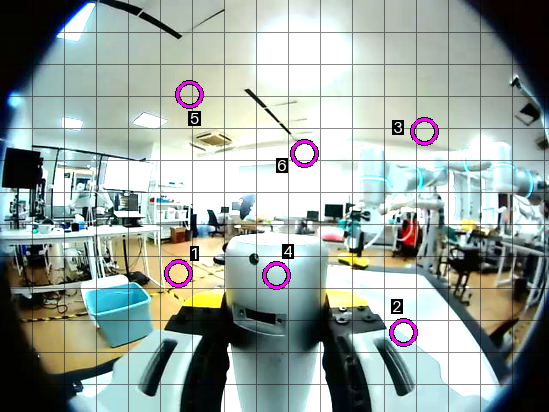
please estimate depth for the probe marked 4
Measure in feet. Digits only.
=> 0.2
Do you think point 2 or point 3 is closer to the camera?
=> point 2
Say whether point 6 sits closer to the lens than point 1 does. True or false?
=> false
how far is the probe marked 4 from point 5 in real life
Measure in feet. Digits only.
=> 9.8
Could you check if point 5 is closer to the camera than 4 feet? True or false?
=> false
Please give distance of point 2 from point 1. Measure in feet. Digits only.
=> 8.8
